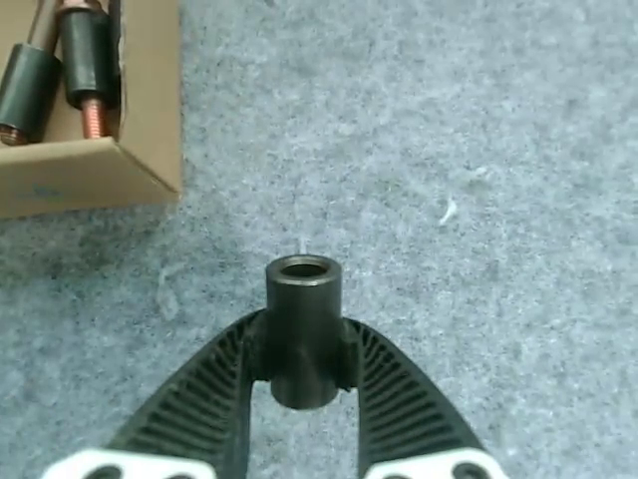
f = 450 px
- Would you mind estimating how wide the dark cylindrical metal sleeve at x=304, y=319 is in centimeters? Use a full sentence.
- The span of the dark cylindrical metal sleeve at x=304, y=319 from edge to edge is 1.9 cm.
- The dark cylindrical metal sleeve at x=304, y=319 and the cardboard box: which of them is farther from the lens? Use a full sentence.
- Checking the dark cylindrical metal sleeve at x=304, y=319 against the cardboard box, the farther from the camera turns out to be the cardboard box.
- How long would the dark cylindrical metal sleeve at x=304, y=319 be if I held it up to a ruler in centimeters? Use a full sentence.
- The longest side of the dark cylindrical metal sleeve at x=304, y=319 is approximately 3.8 cm.
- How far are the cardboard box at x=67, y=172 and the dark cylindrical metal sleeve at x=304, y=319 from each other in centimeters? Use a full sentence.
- The estimated distance from the dark cylindrical metal sleeve at x=304, y=319 to the cardboard box at x=67, y=172 is 9.2 cm.
